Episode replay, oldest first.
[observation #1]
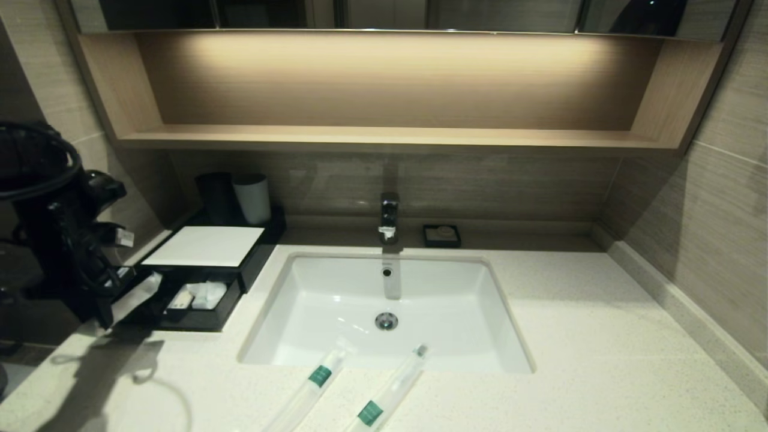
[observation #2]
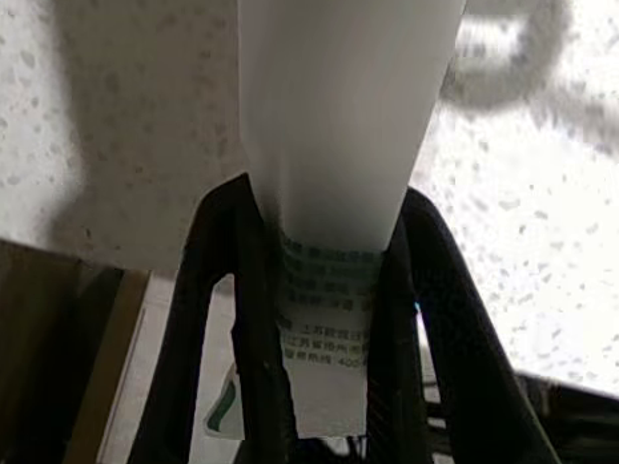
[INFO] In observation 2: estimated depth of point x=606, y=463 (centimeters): 45
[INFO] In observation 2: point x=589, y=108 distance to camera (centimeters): 21
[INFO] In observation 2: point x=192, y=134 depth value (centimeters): 23
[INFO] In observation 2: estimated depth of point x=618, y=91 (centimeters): 21
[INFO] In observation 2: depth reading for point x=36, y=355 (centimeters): 119
